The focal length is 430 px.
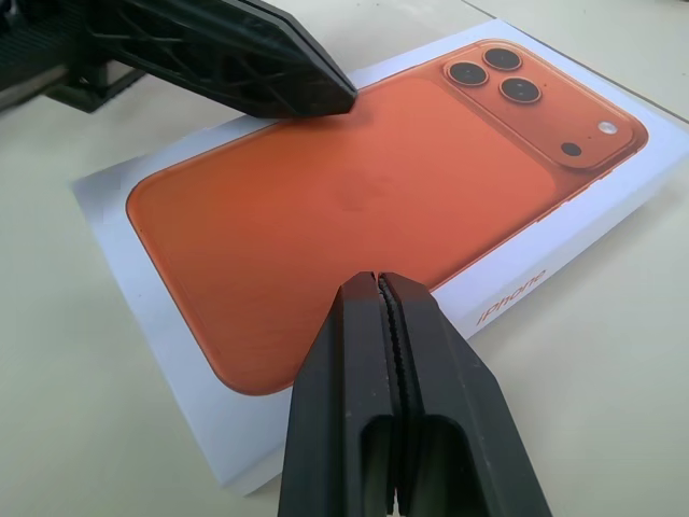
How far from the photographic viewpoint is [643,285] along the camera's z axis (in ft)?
0.465

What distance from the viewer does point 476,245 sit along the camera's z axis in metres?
0.114

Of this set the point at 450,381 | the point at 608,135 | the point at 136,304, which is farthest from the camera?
the point at 608,135

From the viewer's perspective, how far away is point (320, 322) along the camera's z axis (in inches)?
3.94

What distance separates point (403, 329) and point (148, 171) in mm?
87

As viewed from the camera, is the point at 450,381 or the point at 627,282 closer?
the point at 450,381

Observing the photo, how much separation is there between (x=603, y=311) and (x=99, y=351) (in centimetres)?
15.2

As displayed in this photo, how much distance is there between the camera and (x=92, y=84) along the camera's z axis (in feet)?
0.407

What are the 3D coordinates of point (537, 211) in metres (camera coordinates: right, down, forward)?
(0.057, -0.013, 0.121)

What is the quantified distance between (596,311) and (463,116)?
7.7 cm

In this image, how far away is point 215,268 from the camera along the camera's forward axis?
0.107m

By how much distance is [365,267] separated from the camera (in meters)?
0.110

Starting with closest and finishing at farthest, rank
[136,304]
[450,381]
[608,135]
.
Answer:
[450,381] → [136,304] → [608,135]

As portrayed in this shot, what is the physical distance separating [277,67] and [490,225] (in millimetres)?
75

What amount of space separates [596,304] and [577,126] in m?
0.060

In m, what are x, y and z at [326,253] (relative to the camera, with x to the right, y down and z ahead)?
(-0.003, -0.001, 0.112)

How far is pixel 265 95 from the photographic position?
12.8cm

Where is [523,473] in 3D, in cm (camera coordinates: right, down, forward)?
(2.4, 2.7, 5.4)

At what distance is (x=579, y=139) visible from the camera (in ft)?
0.454

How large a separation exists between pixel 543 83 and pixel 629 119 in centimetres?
3.2

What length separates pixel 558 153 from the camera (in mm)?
135

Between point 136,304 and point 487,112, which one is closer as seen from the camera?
point 136,304

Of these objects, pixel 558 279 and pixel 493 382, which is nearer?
pixel 493 382
